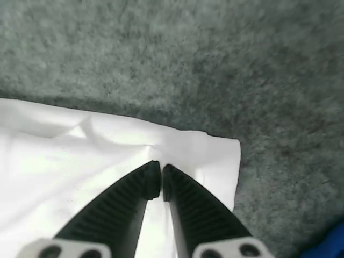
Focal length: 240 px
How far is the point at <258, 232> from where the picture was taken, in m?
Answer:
It's 0.169 meters away.
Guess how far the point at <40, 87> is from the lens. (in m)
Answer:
Close to 0.144 meters.
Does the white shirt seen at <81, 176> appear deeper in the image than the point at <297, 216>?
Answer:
no
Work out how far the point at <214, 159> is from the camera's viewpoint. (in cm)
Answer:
I'd estimate 14.1 centimeters.
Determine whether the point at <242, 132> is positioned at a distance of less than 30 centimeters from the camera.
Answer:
yes
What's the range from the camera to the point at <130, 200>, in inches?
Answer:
That's 4.0 inches.
